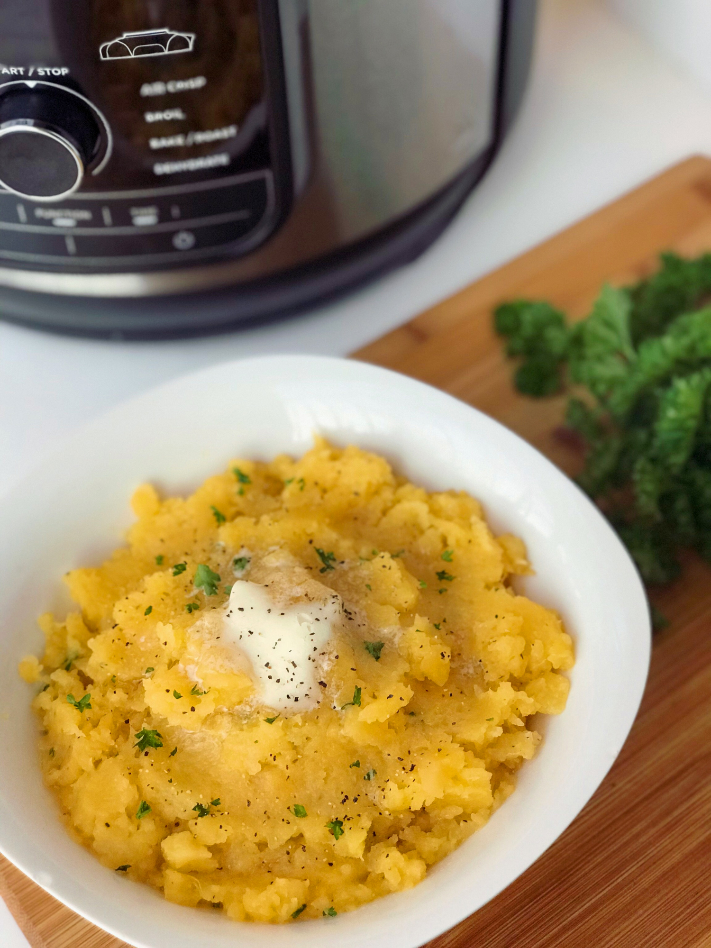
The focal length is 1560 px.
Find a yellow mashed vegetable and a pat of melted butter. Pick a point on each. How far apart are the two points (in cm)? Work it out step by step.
Yellow mashed vegetable: pixel (331, 755), depth ≈ 39.6 cm
Pat of melted butter: pixel (280, 642), depth ≈ 39.8 cm
Gap across the image ≈ 3.1 cm
Depth gap = 39.8 − 39.6 = 0.2 cm
Distance = √(gap across the image² + depth gap²) = √(3.1² + 0.2²) = 3.1 cm
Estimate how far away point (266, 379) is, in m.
0.46
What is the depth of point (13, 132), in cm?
41.9
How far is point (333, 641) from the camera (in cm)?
40.0
